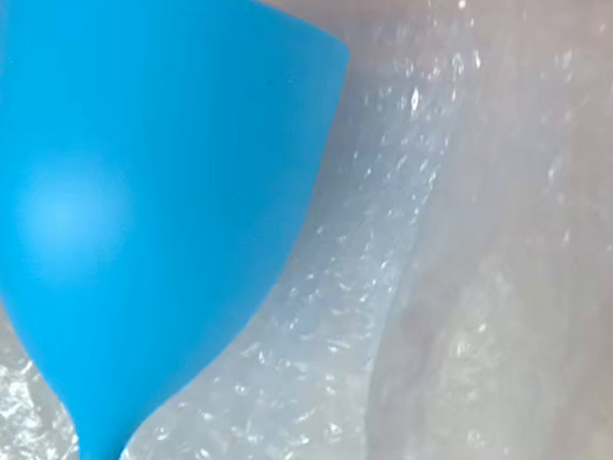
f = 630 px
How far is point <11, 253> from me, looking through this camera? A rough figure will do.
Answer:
Depth: 17 centimeters.
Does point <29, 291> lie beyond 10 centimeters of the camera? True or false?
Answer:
True.
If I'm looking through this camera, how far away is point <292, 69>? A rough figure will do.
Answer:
That's 16 centimeters.
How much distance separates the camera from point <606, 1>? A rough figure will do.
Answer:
Close to 16 centimeters.
